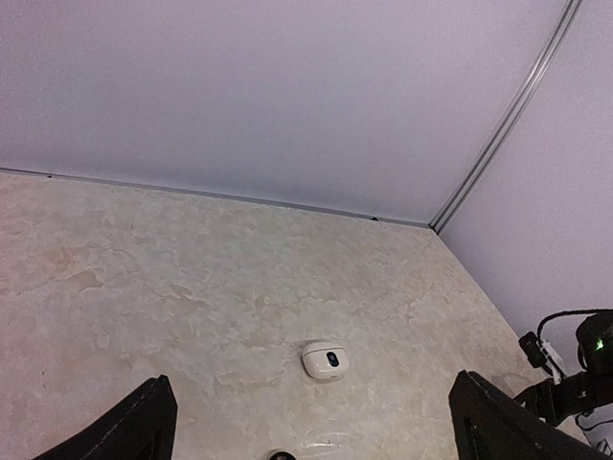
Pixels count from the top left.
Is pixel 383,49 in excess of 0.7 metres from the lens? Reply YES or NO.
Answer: NO.
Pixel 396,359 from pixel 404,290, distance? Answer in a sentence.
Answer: The real-world distance between pixel 396,359 and pixel 404,290 is approximately 0.167 metres.
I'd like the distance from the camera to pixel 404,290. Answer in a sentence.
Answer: The camera is separated from pixel 404,290 by 0.572 metres.
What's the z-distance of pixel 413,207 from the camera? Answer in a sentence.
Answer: Along the camera's viewing axis, pixel 413,207 is 0.840 metres out.
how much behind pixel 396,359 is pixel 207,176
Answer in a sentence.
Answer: Pixel 207,176 is farther from the camera than pixel 396,359 by 0.133 metres.
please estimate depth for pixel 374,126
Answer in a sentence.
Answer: The depth of pixel 374,126 is 0.624 metres.
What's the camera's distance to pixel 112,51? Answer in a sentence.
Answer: The depth at pixel 112,51 is 0.363 metres.
